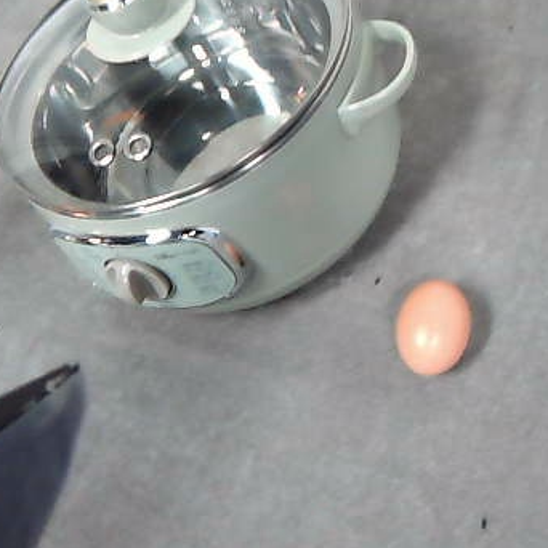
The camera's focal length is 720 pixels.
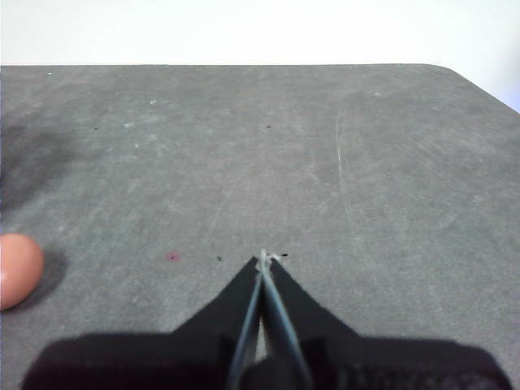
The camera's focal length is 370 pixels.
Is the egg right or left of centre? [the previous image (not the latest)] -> Right
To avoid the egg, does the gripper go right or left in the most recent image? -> Right
